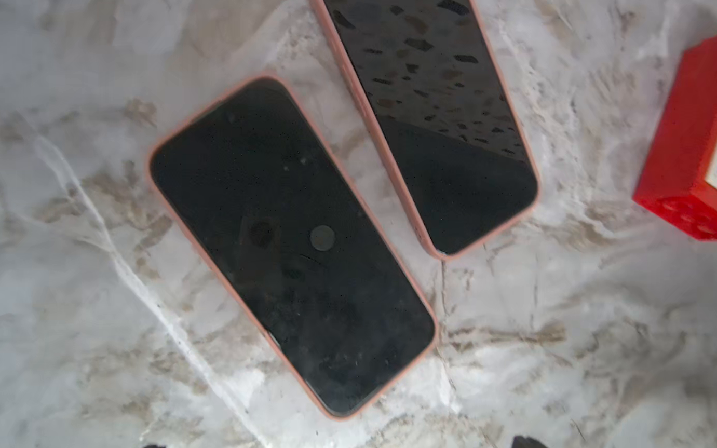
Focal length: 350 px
Query: Given 10 cm, is the surface at (x=230, y=109) nearer the camera than that?
Result: No.
Query: Determine the distance from the surface at (x=230, y=109) to the surface at (x=624, y=400).
Result: Estimated: 28.4 cm.
Query: Is the distance from the camera to the surface at (x=624, y=400) smaller than the distance from the camera to the surface at (x=260, y=198)?
Result: No.
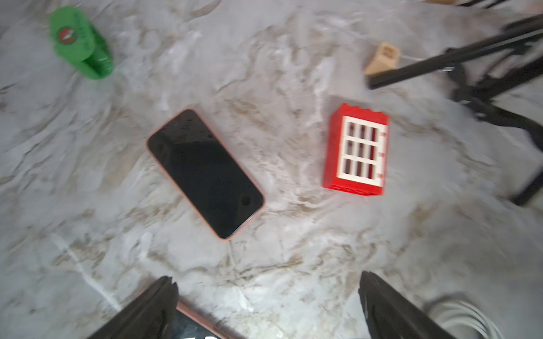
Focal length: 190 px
Query: Given 13 cm, is the surface at (x=199, y=234) nearer the camera than that?
Result: No.
Query: Determine the distance from the surface at (x=478, y=321) to the surface at (x=199, y=234).
Result: Estimated: 38.2 cm.
Query: Is the distance from the camera to the surface at (x=324, y=11) smaller than the distance from the camera to the surface at (x=209, y=175)?
Result: No.
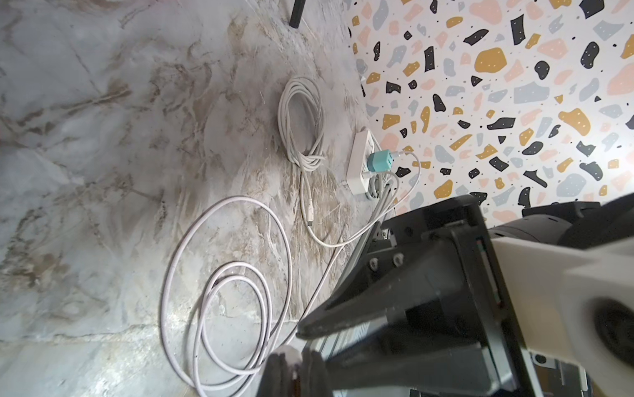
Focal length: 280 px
Query: Given 100 cm, is the surface at (x=554, y=89) nearer the camera than that?
Result: Yes.
Query: Determine the distance from the surface at (x=255, y=139) to the surface at (x=353, y=65).
Result: Estimated: 51.4 cm.
Query: Is the distance from the camera to the surface at (x=50, y=65) smaller than the distance from the camera to the surface at (x=599, y=107)?
Result: Yes.
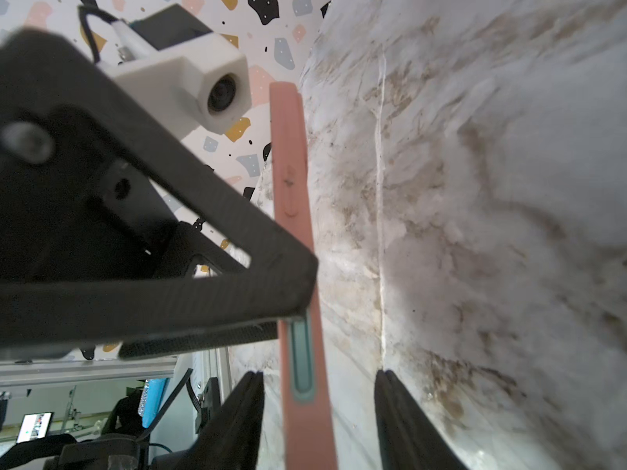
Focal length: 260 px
Query: Given 9 cm, is the surface at (x=406, y=311) nearer the camera than that?
Result: No.
Query: Determine the distance from the surface at (x=298, y=255) to the surface at (x=187, y=172).
Result: Estimated: 3.1 cm.
Query: Is the distance from the camera to the surface at (x=319, y=357) smaller than the distance from the camera to the surface at (x=421, y=229)?
Result: Yes.
